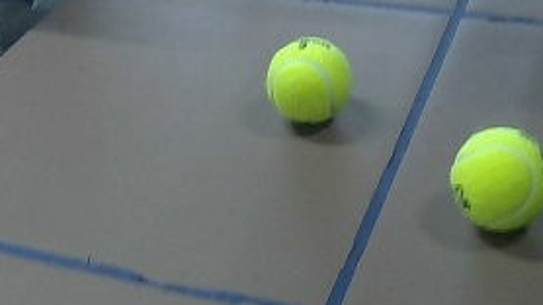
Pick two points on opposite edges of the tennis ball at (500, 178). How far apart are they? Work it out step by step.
Actual size ~ 7.0 cm
Edges: (500, 128), (500, 231)
Apparent size = 231 - 128 = 103 px
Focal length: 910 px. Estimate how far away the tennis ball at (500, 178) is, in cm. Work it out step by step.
Distance = focal length * actual size / apparent size = 910 * 7.0 / 103 = 61.8 cm
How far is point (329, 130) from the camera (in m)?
0.74
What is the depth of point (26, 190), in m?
0.70
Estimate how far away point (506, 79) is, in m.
0.78
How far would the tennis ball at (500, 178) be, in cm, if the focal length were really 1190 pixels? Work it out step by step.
Distance = focal length * actual size / apparent size = 1190 * 7.0 / 103 = 80.9 cm
